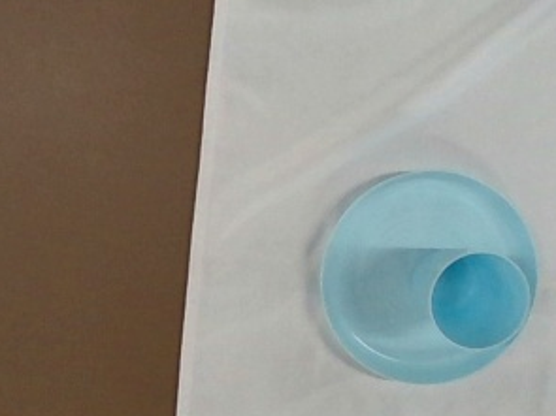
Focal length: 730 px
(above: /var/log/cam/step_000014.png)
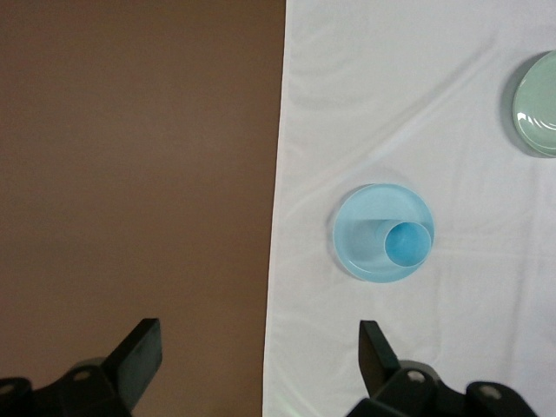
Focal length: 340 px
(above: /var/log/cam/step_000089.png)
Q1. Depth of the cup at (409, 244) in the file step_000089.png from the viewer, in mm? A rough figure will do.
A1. 576 millimetres

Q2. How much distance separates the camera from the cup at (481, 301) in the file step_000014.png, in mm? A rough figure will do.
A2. 599 millimetres

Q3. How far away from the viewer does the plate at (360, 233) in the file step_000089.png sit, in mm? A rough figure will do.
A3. 627 millimetres

